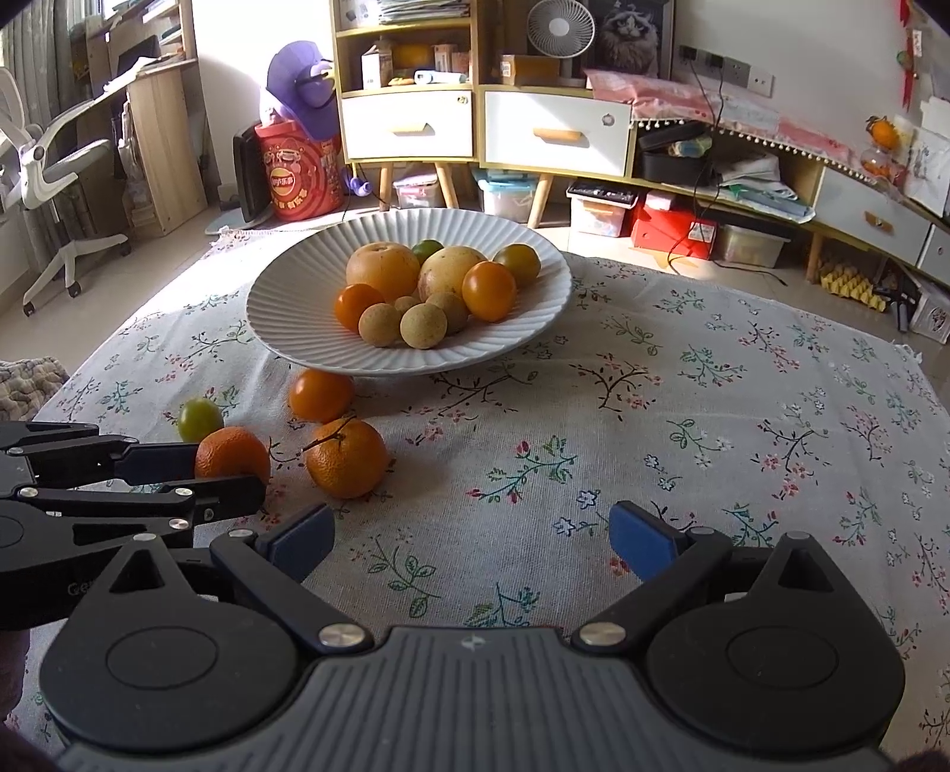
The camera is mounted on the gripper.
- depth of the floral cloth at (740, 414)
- 22.9 cm.
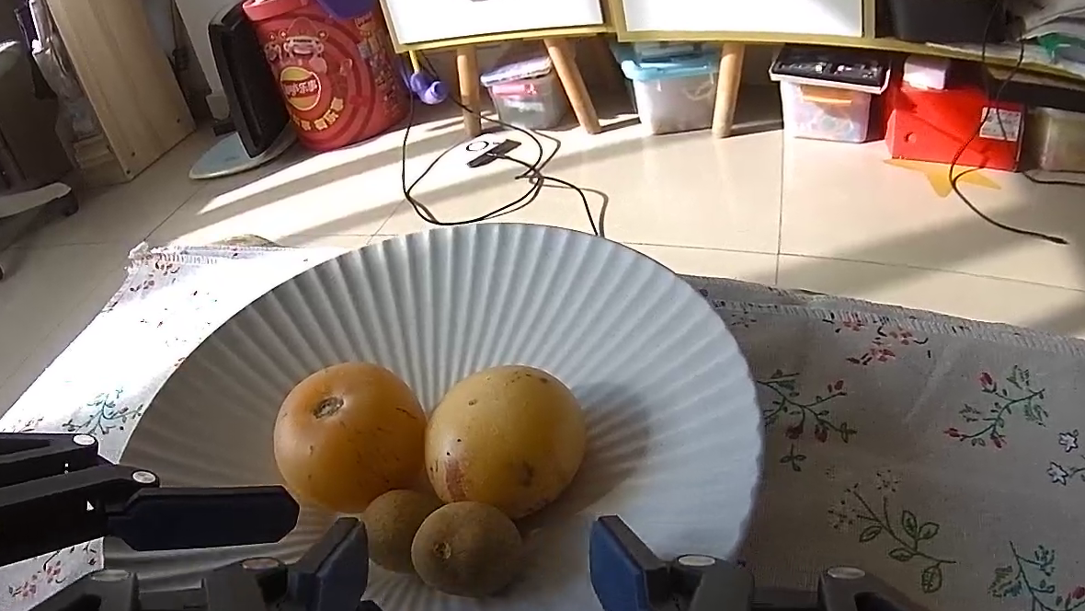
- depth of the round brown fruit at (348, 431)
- 20.4 cm.
